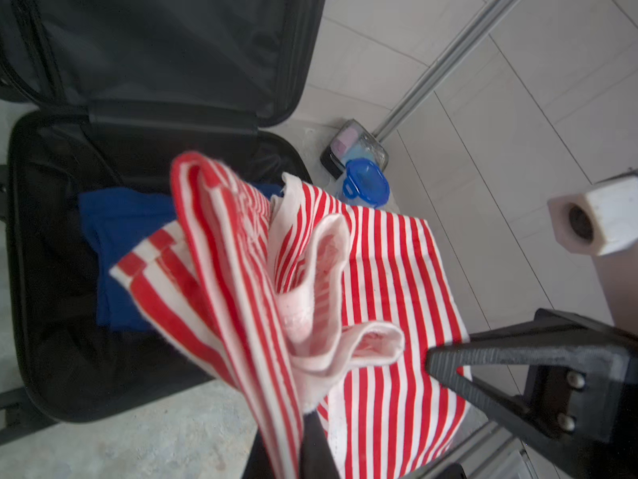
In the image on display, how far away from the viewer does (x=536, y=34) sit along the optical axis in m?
0.600

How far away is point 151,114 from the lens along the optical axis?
341 mm

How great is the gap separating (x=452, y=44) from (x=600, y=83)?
0.897 feet

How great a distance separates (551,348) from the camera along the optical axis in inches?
6.00

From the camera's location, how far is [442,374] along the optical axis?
0.532ft

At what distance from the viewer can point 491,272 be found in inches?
26.68

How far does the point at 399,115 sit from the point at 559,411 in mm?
773

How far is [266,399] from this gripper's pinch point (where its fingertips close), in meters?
0.029

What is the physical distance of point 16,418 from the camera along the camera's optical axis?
201 millimetres

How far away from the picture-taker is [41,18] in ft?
0.842

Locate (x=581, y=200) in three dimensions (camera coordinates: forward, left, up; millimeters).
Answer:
(184, -155, 21)

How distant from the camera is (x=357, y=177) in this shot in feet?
1.485

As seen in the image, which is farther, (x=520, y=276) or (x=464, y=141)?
(x=464, y=141)

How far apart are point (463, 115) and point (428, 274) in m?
0.638

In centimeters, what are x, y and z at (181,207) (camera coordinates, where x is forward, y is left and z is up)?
(7.1, 3.9, 0.8)

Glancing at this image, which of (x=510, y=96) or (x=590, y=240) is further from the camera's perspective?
(x=510, y=96)

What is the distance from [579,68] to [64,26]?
0.793 metres

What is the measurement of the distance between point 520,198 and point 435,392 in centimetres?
60.5

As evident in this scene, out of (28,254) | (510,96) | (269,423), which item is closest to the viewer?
(269,423)

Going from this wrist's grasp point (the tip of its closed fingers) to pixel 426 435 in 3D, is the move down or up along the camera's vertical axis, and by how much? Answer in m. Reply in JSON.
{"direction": "down", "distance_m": 0.056}

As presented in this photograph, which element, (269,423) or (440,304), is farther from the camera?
(440,304)

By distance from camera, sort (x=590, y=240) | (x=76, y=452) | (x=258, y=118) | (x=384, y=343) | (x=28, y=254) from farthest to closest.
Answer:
(x=258, y=118)
(x=76, y=452)
(x=28, y=254)
(x=590, y=240)
(x=384, y=343)

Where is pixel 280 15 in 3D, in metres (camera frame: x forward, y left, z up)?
(0.369, 0.054, 0.279)

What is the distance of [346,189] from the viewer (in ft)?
1.479

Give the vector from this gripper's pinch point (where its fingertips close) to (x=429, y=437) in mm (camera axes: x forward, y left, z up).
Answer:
(77, -79, -57)

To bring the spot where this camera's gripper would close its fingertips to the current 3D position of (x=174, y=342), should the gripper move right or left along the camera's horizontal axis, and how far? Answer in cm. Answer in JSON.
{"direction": "left", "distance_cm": 3.1}

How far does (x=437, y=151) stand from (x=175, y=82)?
25.43 inches
